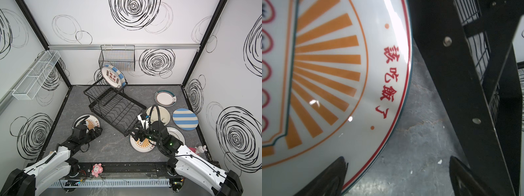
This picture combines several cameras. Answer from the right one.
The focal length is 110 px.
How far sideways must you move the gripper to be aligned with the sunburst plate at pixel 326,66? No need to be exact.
Roughly 0.06 m left.
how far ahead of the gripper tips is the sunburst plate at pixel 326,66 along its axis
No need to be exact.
Roughly 0.03 m ahead of the tips.
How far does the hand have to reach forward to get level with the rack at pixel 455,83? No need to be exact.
The rack at pixel 455,83: 0.06 m.
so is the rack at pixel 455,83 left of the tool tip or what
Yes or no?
no
